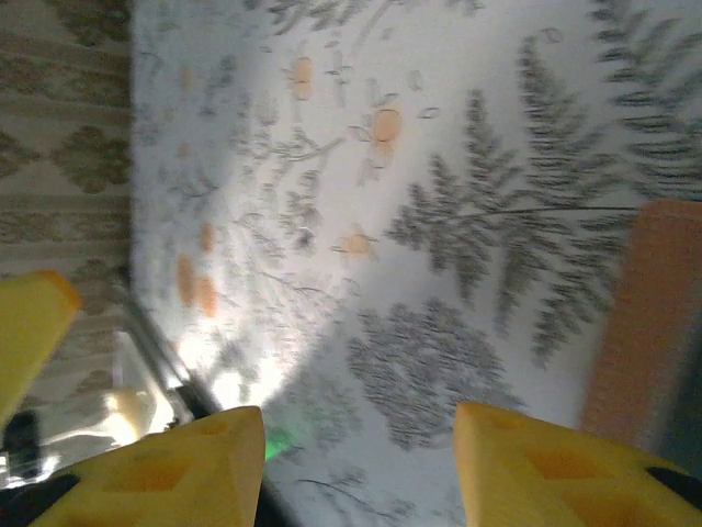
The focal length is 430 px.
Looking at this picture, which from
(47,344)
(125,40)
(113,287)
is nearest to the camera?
(47,344)

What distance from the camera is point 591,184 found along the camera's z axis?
0.322 feet

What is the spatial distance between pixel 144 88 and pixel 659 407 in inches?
15.36

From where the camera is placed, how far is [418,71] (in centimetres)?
13.3

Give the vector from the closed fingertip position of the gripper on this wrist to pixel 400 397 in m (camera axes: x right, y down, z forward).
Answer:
(0.015, 0.012, 0.059)

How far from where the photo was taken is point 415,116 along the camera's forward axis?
0.136 meters

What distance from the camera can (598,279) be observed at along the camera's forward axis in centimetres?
9.9

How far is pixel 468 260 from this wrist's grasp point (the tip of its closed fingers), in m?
0.059

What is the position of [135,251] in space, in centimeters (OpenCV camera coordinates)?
(-21.4, -1.1, 41.6)

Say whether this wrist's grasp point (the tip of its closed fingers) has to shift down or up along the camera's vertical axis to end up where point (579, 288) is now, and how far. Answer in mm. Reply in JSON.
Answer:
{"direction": "up", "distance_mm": 30}

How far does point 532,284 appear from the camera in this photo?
0.112m

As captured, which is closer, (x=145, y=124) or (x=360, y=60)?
(x=360, y=60)

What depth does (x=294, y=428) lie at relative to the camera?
0.211m

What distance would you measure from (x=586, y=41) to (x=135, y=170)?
38.9 cm

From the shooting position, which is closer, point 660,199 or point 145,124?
point 660,199

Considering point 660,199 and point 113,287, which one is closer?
point 660,199

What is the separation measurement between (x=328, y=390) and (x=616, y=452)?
13.3 cm

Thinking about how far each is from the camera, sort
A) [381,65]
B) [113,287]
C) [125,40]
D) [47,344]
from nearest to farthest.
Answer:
[47,344] → [381,65] → [125,40] → [113,287]

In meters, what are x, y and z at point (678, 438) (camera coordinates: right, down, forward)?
(0.069, 0.037, 0.089)

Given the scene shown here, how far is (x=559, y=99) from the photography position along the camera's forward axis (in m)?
0.102

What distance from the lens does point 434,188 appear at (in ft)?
0.435

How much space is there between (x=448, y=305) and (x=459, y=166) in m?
0.042

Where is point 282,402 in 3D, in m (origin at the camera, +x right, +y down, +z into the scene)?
(-0.037, 0.071, 0.219)

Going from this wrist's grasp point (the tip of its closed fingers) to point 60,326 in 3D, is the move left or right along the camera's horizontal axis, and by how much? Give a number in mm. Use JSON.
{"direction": "left", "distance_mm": 82}

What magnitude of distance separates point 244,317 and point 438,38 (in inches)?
6.93

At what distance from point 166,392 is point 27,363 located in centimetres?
29.5

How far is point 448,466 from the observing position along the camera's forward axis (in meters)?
0.139
